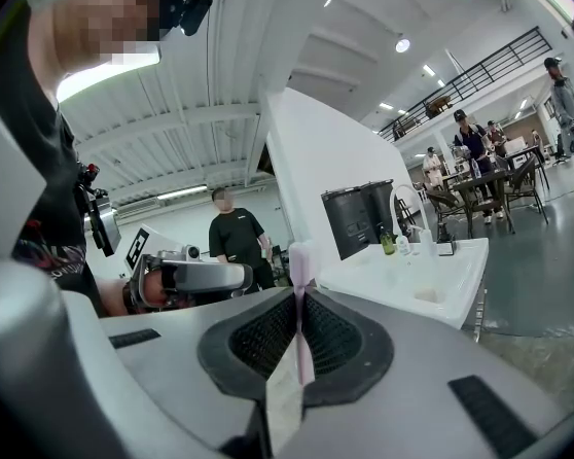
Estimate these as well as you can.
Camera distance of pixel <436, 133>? 281cm
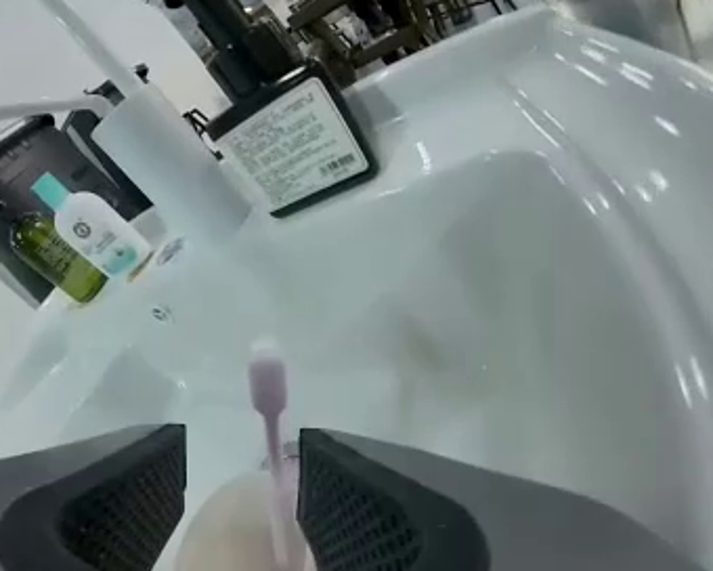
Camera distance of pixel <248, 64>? 12cm
